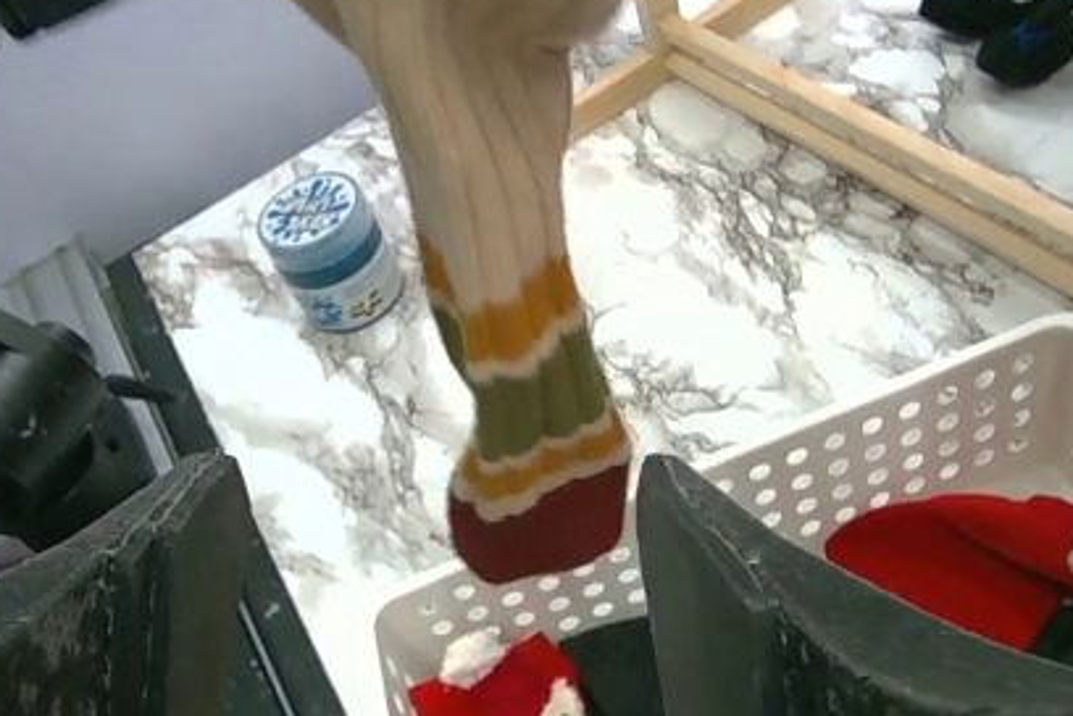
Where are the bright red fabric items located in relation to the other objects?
The bright red fabric items are inside the white perforated plastic basket.
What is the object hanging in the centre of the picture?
A striped knitted sock
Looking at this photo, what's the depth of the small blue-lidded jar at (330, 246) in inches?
22.3
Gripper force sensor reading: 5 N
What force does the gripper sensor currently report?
The gripper force sensor reports a force of 5 N.
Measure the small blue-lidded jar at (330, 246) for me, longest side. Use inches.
3.6
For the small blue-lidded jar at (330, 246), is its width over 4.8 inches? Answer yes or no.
No
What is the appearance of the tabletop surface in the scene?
White with grey marble-like veining
